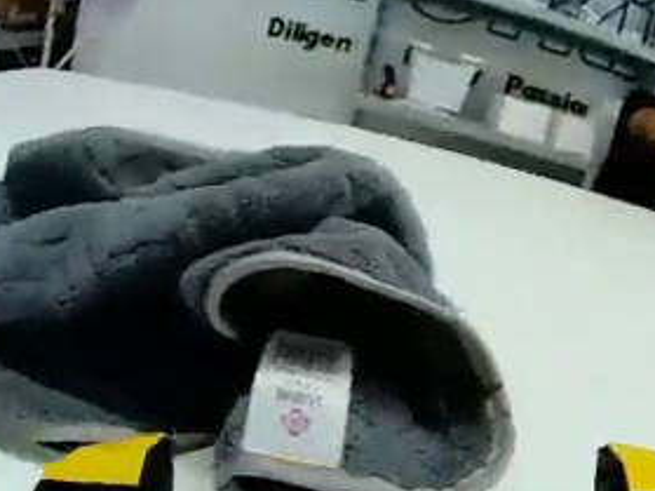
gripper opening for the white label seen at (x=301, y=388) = 3.2 cm
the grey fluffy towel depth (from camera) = 17.1 cm
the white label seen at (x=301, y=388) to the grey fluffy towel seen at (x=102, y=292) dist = 8.7 cm
